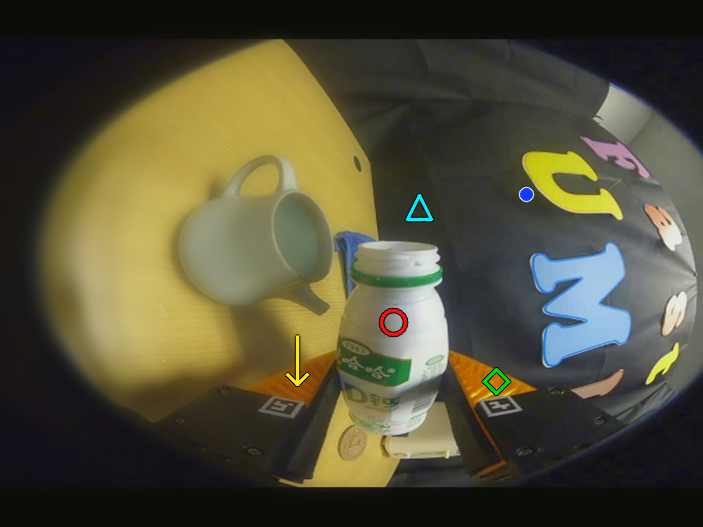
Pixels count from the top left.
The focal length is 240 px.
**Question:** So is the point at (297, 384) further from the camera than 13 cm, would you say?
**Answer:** no

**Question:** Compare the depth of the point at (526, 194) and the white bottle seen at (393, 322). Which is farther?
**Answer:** point at (526, 194)

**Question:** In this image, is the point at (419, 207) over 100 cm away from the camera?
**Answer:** no

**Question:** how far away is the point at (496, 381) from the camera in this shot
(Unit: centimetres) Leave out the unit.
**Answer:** 8.5

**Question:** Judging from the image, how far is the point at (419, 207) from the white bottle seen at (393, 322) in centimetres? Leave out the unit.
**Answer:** 58.8

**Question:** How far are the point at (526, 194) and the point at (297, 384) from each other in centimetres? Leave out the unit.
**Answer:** 67.2

